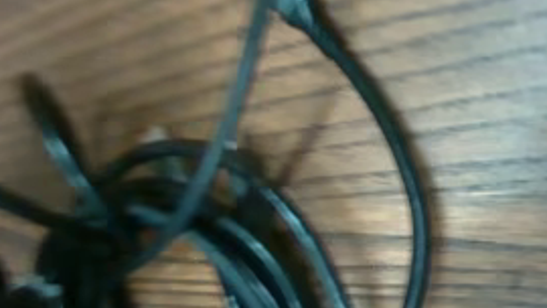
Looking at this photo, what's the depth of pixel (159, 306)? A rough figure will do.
0.21 m from the camera.
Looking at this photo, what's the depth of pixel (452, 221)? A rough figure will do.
0.16 m from the camera.
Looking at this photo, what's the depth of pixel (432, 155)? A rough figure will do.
0.16 m from the camera.
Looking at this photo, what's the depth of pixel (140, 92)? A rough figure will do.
0.21 m from the camera.
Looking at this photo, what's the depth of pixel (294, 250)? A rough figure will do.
0.18 m from the camera.
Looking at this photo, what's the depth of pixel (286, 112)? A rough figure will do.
0.18 m from the camera.
